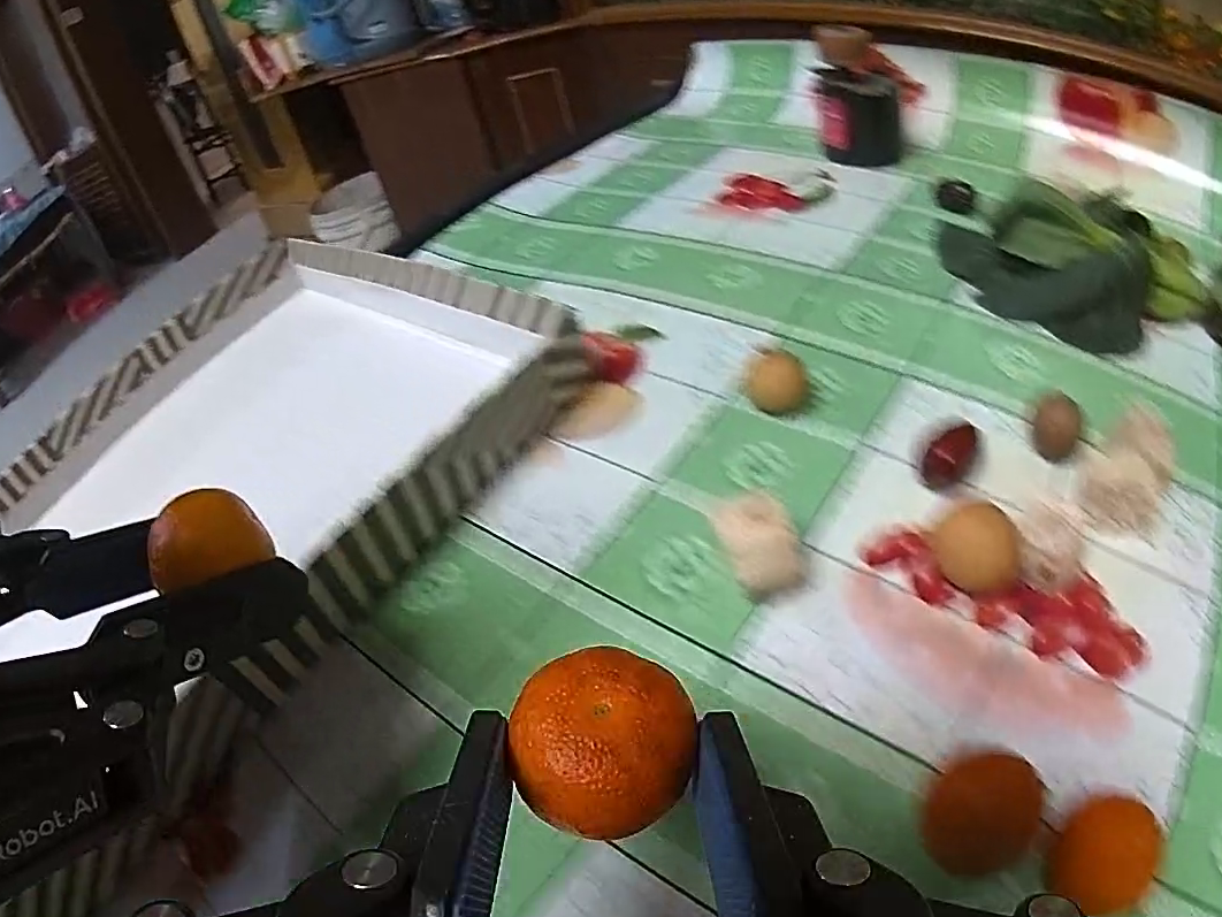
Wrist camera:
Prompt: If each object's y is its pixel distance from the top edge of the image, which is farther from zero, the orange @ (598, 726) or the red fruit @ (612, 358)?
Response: the orange

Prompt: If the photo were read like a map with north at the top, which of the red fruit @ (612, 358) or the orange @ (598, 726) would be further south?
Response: the orange

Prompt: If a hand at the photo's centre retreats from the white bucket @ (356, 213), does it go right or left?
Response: right

